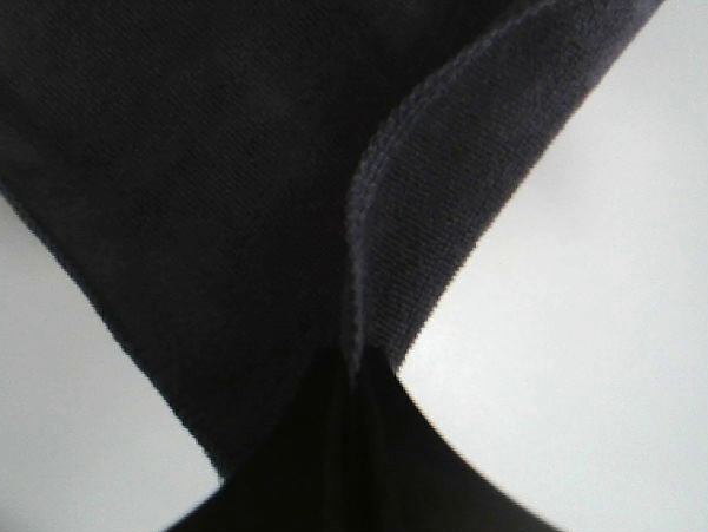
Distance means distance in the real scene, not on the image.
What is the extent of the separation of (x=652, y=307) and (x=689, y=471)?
80 mm

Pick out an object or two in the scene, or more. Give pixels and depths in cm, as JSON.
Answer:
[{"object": "towel", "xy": [207, 170], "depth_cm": 13.1}]

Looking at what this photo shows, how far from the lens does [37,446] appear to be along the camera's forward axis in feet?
0.585

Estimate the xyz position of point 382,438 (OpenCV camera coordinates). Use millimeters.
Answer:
(4, 24, 84)

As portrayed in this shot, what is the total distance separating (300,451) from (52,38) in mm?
110

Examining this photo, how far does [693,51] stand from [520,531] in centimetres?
15.8

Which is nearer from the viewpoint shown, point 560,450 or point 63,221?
point 63,221

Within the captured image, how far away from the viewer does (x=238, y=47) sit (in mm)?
130

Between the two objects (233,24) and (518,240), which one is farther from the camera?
(518,240)

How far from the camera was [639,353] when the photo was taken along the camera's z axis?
0.675 ft

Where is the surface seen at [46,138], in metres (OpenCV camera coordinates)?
(-0.071, -0.029, 0.134)

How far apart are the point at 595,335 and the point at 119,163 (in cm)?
15.8

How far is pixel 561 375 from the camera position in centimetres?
20.4

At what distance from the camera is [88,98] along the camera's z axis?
0.435 feet

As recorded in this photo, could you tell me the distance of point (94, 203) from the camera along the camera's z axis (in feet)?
0.438

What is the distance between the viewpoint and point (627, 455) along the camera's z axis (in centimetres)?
22.4

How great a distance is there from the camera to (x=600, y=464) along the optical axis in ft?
0.732

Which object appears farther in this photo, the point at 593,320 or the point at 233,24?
the point at 593,320
